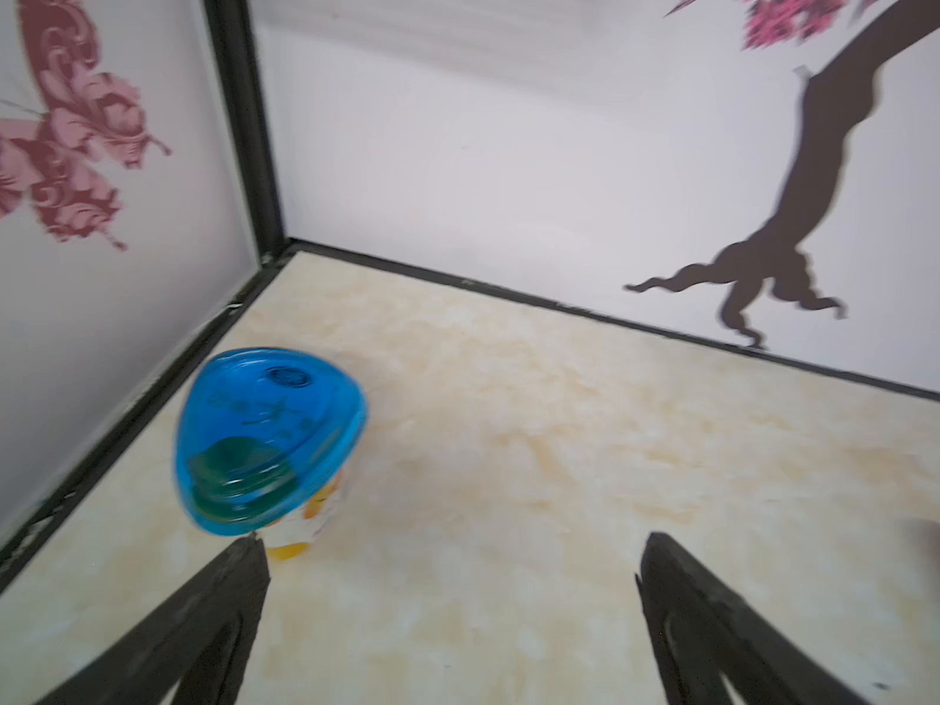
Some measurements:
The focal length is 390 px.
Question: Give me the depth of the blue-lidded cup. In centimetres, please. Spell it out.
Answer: twenty centimetres

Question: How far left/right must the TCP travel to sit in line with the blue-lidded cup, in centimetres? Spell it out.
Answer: nine centimetres left

